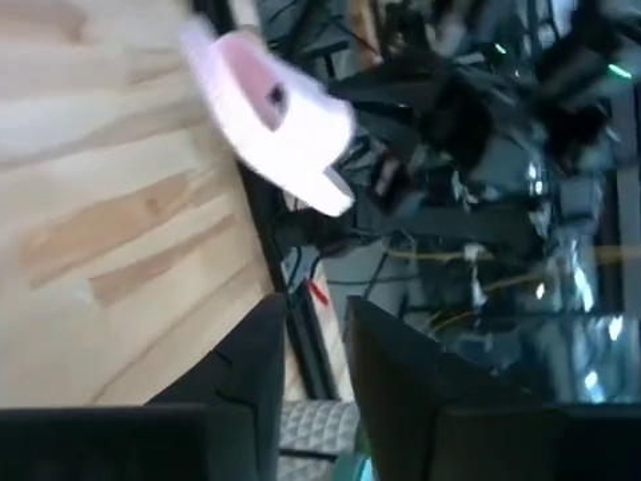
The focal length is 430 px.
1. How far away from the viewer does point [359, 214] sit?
~544 mm.
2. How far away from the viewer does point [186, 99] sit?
~493 mm.
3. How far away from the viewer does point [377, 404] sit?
~86 mm.
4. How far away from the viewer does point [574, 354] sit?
~4413 mm.
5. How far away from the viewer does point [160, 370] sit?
~404 mm.
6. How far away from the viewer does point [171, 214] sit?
~445 mm.
